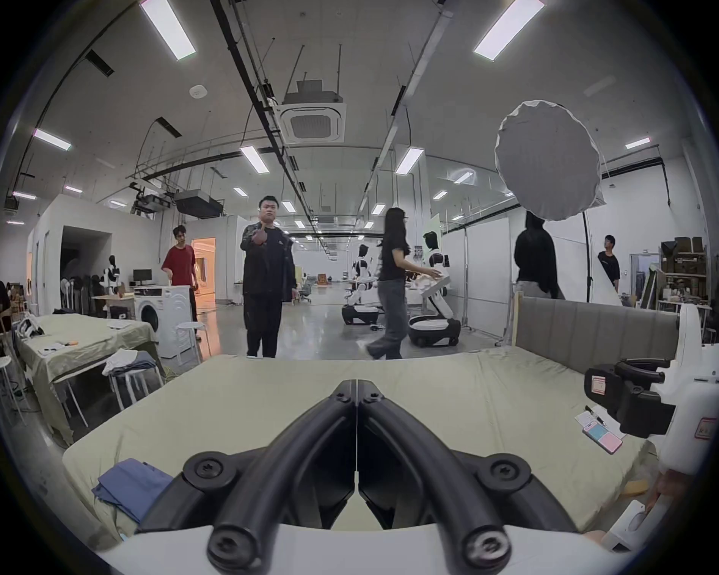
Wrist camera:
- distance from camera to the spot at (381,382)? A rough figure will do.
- 91cm
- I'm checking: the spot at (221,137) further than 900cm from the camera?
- no
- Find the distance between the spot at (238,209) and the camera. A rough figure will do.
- 724cm
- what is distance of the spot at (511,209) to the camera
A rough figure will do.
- 690cm
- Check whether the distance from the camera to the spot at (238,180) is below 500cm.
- no
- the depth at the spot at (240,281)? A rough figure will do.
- 691cm
